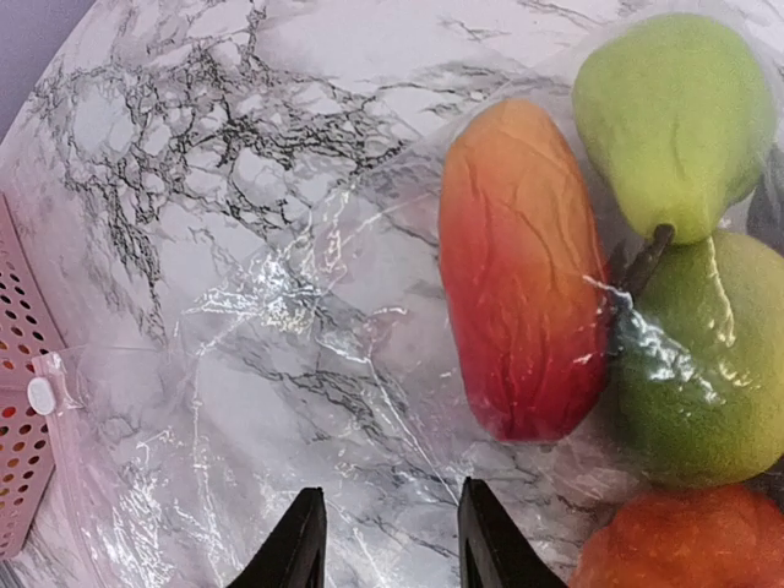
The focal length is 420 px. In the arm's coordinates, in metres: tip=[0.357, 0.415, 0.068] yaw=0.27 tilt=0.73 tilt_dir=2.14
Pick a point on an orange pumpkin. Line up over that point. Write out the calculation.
Orange pumpkin: at (708, 550)
Going straight down, the gripper lands at: (428, 461)
Offset right in the image ≈ 0.083 m
Offset up in the image ≈ -0.021 m
Image right, in the arm's axes = (cos(yaw), sin(yaw)) = (cos(0.27), sin(0.27)) = (0.964, 0.267)
Image up, in the arm's axes = (-sin(yaw), cos(yaw)) = (-0.267, 0.964)
Move = offset right × image right + offset up × image up = 0.083 × (0.964, 0.267) + (-0.021) × (-0.267, 0.964) = (0.086, 0.002) m
New position = tip + move = (0.357, 0.415) + (0.086, 0.002) = (0.443, 0.417) m
Length of the move = √(0.086² + 0.002²) = 0.086 m
Lined up to begin with (within 0.02 m)? 0.086 ≥ 0.02, so no
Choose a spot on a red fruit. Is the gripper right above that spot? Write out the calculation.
Red fruit: at (521, 250)
Going straight down, the gripper lands at: (428, 461)
Offset right in the image ≈ 0.034 m
Offset up in the image ≈ 0.063 m
Image right, in the arm's axes = (cos(yaw), sin(yaw)) = (cos(0.27), sin(0.27)) = (0.964, 0.267)
Image up, in the arm's axes = (-sin(yaw), cos(yaw)) = (-0.267, 0.964)
Move = offset right × image right + offset up × image up = 0.034 × (0.964, 0.267) + 0.063 × (-0.267, 0.964) = (0.016, 0.070) m
New position = tip + move = (0.357, 0.415) + (0.016, 0.070) = (0.373, 0.485) m
Length of the move = √(0.016² + 0.070²) = 0.072 m
Lined up (within 0.02 m)? 0.072 ≥ 0.02, so no
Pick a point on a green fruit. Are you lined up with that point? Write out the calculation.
Green fruit: at (674, 98)
Going straight down, the gripper lands at: (428, 461)
Offset right in the image ≈ 0.079 m
Offset up in the image ≈ 0.094 m
Image right, in the arm's axes = (cos(yaw), sin(yaw)) = (cos(0.27), sin(0.27)) = (0.964, 0.267)
Image up, in the arm's axes = (-sin(yaw), cos(yaw)) = (-0.267, 0.964)
Move = offset right × image right + offset up × image up = 0.079 × (0.964, 0.267) + 0.094 × (-0.267, 0.964) = (0.051, 0.112) m
New position = tip + move = (0.357, 0.415) + (0.051, 0.112) = (0.408, 0.527) m
Length of the move = √(0.051² + 0.112²) = 0.123 m
Lined up (within 0.02 m)? 0.123 ≥ 0.02, so no
